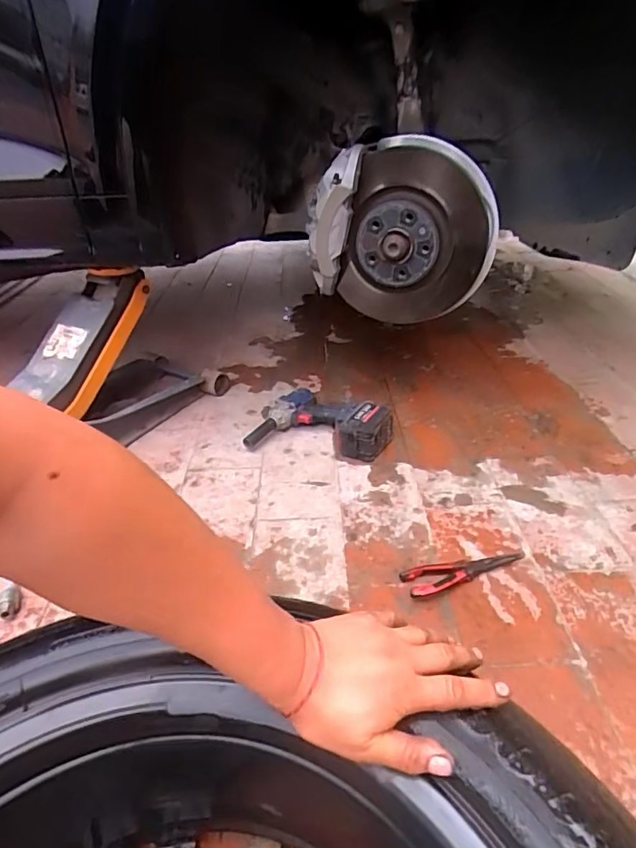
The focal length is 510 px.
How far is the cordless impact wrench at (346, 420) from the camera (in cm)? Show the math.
Opposite edges: (264, 418), (393, 431)
Physical size across the line of sight ≈ 28.5 cm
Size in pixels = sqrt((393 - 264)^2 + (431 - 418)^2) = 130 px
Depth = focal length * physical size / size in pixels = 510 * 28.5 / 130 = 111.8 cm
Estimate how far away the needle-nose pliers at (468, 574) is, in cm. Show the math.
Opposite edges: (410, 590), (523, 552)
Physical size across the line of sight ≈ 18.5 cm
Size in pixels = sqrt((523 - 410)^2 + (590 - 552)^2) = 119 px
Depth = focal length * physical size / size in pixels = 510 * 18.5 / 119 = 79.3 cm
